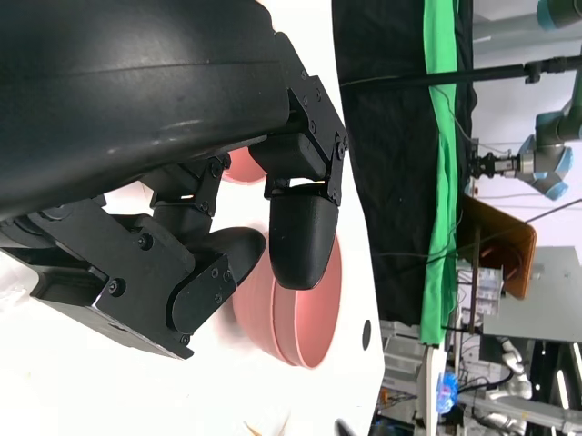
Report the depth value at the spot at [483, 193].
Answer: About 1580mm.
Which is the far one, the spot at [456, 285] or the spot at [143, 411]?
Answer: The spot at [456, 285].
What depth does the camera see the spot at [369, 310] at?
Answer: About 719mm.
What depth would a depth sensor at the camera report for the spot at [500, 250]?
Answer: About 1134mm.
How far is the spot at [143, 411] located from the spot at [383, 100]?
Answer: About 774mm.
